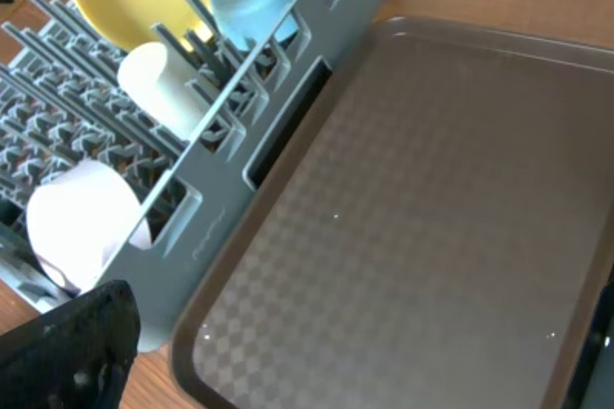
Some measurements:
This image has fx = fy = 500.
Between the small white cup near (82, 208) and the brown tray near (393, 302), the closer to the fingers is the brown tray.
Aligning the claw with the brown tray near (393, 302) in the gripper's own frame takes 11 mm right and 202 mm down.
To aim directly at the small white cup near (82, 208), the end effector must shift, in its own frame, down.
